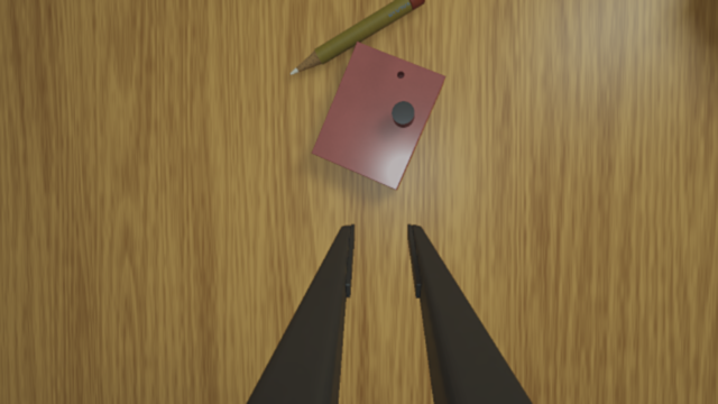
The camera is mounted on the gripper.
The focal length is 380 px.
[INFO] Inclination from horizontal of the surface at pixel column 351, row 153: 0°
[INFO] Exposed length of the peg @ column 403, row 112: 15mm
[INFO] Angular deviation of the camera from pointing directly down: 8°
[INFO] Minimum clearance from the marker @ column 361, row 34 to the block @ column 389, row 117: 5mm
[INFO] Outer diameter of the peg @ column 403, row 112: 14mm
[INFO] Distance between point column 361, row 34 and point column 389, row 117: 64mm
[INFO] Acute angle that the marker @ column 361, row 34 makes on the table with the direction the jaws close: 28°
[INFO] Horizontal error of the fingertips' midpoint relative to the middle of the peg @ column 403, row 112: 61mm
